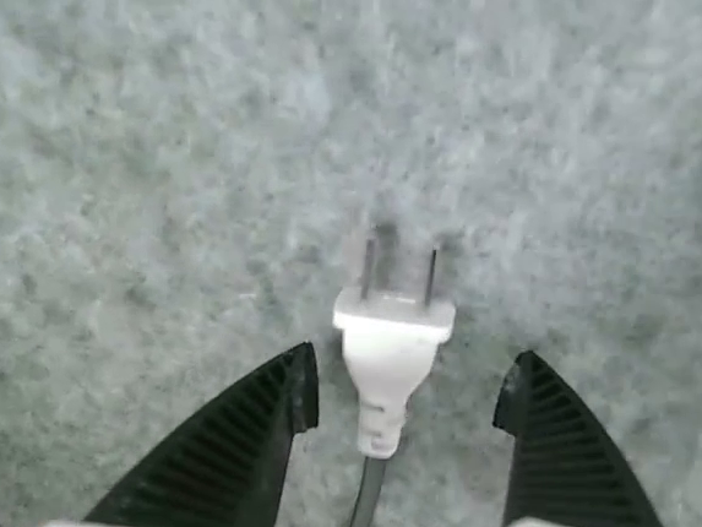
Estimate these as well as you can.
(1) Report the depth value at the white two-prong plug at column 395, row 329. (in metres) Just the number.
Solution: 0.127
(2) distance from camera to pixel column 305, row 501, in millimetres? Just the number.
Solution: 163
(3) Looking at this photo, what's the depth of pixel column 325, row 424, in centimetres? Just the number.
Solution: 15.0
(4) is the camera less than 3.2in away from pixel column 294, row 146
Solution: No.
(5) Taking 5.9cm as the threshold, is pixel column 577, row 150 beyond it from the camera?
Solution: Yes.
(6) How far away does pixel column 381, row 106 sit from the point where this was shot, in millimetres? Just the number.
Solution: 112
